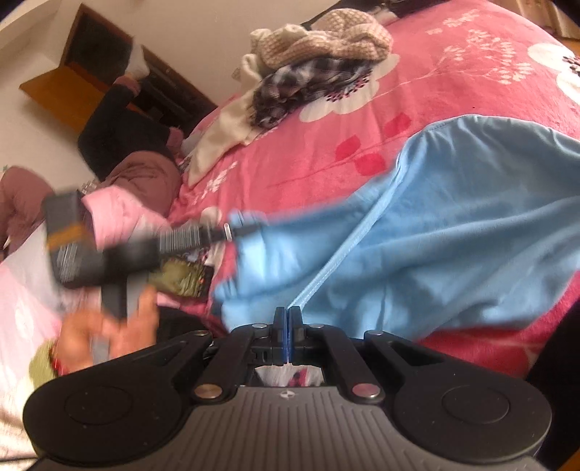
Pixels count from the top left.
### Need the farther of the spot at pixel (198, 108) and the spot at pixel (336, 195) from the camera.
1. the spot at pixel (336, 195)
2. the spot at pixel (198, 108)
2. the spot at pixel (198, 108)

### Please tell me the depth of the spot at pixel (453, 452) as seen from the camera.
1. 2 centimetres
2. 3 centimetres
3. 1 centimetre
2. 3 centimetres

### Is it the spot at pixel (135, 214) or the spot at pixel (509, 366) that's farther from the camera?
1. the spot at pixel (135, 214)
2. the spot at pixel (509, 366)
1. the spot at pixel (135, 214)

### Not the pixel distance, the real one: how far is the spot at pixel (336, 195) from the spot at pixel (135, 214)?
1. 37 centimetres
2. 20 centimetres
3. 11 centimetres
1. 37 centimetres

### please estimate depth for the spot at pixel (176, 164)
1. 45 centimetres
2. 85 centimetres
2. 85 centimetres

